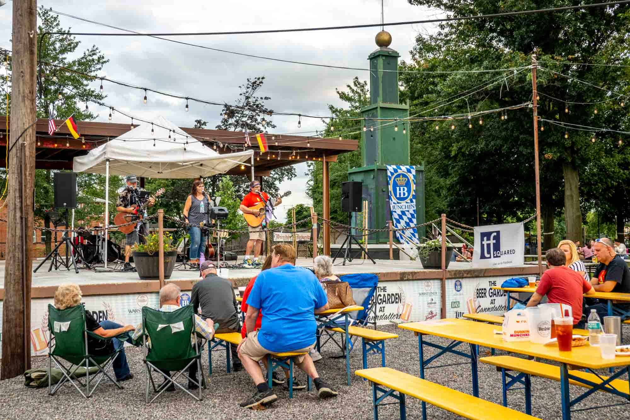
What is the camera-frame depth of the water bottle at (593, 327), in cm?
352.5
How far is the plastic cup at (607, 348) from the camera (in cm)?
317.4
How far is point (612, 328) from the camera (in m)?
3.426
